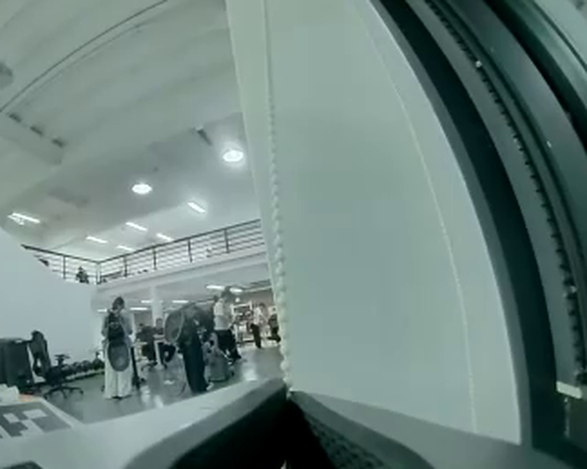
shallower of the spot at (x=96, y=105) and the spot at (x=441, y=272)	the spot at (x=441, y=272)
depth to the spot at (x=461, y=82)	0.281 m
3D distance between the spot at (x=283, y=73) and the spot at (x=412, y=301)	0.338 m
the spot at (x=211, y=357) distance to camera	3.342 m
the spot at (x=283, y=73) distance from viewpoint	0.358 m
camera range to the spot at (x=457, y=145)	0.280 m
